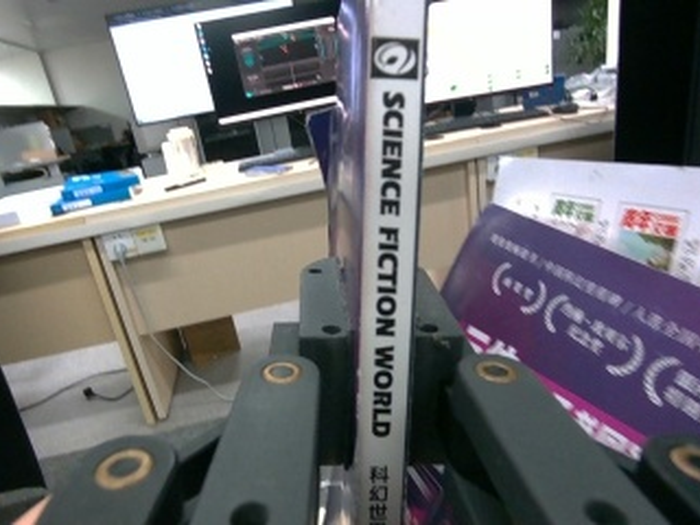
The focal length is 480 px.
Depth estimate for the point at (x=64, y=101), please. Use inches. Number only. 184
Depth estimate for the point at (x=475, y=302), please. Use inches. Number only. 8
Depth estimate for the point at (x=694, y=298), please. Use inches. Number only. 5
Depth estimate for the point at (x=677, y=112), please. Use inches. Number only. 49
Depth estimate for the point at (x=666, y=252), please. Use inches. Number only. 7
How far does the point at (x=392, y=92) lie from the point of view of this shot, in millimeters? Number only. 62
